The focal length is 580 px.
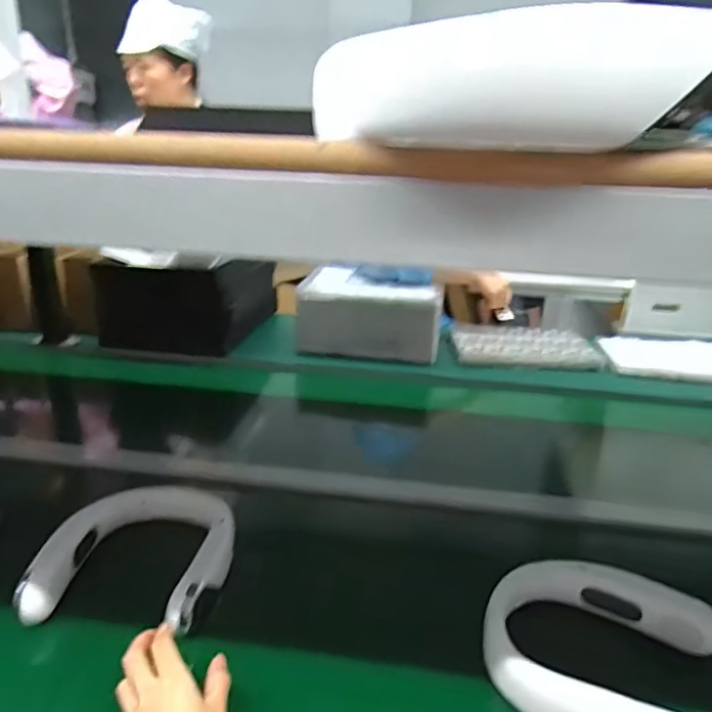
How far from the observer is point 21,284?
134.3 centimetres

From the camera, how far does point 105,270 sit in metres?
1.300

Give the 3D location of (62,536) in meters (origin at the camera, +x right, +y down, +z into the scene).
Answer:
(-0.321, 0.198, 0.632)

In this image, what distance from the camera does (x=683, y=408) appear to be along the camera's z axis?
1706mm

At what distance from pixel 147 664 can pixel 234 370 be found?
97.3cm

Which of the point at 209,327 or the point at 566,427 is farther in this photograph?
the point at 566,427

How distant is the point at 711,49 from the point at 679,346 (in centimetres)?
130.8

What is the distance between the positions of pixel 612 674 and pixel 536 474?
1.324 meters

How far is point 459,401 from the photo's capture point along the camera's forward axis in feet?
5.175

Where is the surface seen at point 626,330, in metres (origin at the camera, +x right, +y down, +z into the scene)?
(0.699, -0.065, 1.490)

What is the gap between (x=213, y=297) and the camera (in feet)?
4.286

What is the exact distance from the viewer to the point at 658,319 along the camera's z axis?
148.2cm

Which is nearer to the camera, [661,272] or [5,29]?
[5,29]

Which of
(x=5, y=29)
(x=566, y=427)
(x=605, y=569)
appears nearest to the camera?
(x=605, y=569)

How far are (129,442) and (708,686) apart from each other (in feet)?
4.113

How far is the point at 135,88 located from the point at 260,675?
1.512 metres

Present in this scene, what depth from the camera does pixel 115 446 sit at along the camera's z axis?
1420 mm

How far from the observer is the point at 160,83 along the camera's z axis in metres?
1.549

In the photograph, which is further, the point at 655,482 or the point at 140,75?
the point at 655,482

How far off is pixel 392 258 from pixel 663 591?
991 mm

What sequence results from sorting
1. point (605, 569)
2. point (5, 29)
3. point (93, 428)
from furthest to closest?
point (93, 428)
point (5, 29)
point (605, 569)

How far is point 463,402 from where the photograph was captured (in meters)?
1.582

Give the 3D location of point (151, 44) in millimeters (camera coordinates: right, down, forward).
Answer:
(-558, -852, 1578)
